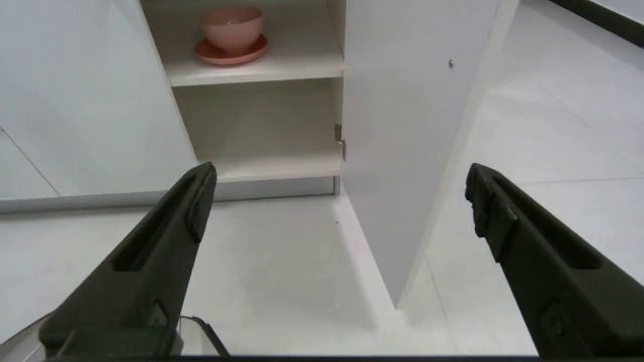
Find the distance between the open cupboard at (261, 120) and the camera. Don't use digits.
ninety-nine centimetres
How far back from the lens is the tiled floor at (301, 272)? Don't use digits.
seventy-eight centimetres
What distance separates the spot at pixel (311, 263) from the camera? Don't use digits.
eighty centimetres
